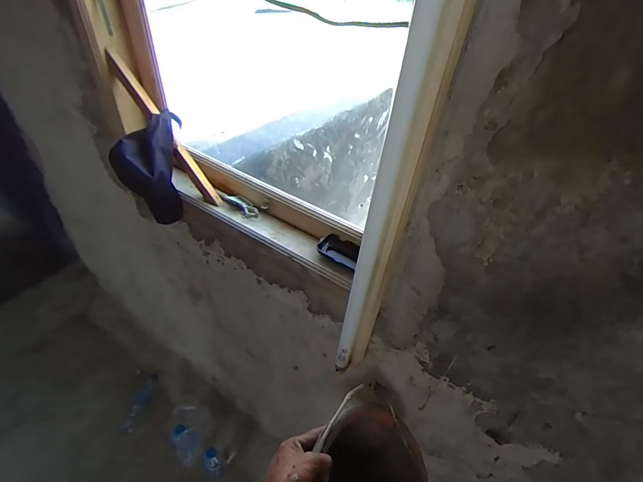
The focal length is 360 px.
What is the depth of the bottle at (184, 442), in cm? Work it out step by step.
Endpoints: (179, 423), (193, 465)
True size ~ 15.6 cm
Size in pixels = sqrt((193 - 179)**2 + (465 - 423)**2) = 44 px
Depth = focal length * true size / size in pixels = 360 * 15.6 / 44 = 127.6 cm
